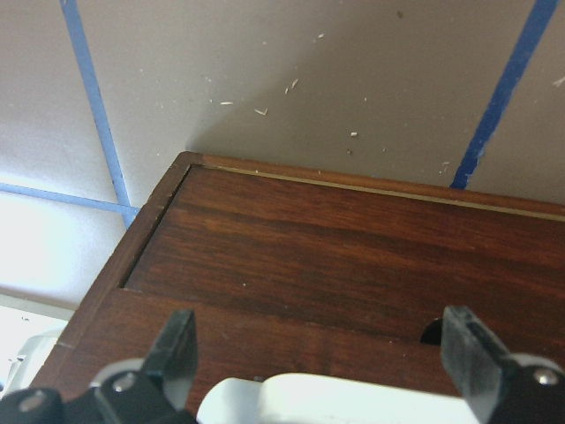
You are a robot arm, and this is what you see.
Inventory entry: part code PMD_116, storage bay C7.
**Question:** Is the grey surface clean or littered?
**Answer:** Littered with small scraps

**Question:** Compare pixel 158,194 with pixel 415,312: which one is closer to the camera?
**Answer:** pixel 415,312

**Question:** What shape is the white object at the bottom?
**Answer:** It is long with a rounded left end.

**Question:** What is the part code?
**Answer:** PMD_116

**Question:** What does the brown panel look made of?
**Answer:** Dark, polished wood

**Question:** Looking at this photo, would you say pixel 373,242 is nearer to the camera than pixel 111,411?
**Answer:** no

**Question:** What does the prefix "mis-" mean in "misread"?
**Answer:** It means wrongly or badly.

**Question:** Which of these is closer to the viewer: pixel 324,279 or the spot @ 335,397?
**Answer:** the spot @ 335,397

